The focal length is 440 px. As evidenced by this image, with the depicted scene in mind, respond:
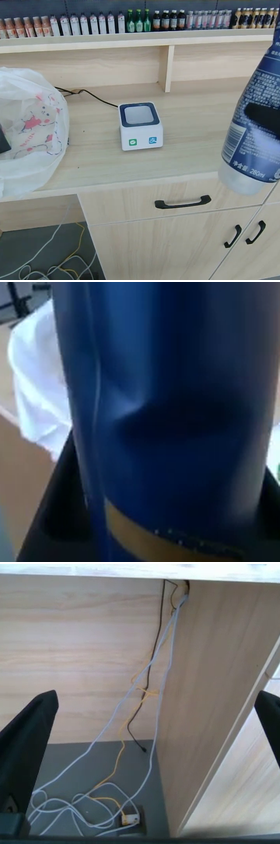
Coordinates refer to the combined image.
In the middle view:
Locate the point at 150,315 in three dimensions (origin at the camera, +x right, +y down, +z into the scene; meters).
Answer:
(0.001, -0.012, 0.048)

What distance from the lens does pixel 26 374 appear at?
1.777 ft

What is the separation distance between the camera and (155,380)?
5.1 cm

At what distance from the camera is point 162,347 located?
0.161ft

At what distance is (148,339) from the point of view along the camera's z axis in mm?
49

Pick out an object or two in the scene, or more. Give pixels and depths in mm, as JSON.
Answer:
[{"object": "tube", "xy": [171, 357], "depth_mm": 50}]

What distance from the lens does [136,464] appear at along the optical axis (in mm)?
57

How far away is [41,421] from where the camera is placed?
1.723 feet

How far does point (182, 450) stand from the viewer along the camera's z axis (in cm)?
5.6

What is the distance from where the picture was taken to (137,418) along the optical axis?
0.05 metres

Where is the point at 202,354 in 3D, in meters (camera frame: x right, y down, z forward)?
(0.007, -0.008, 0.050)
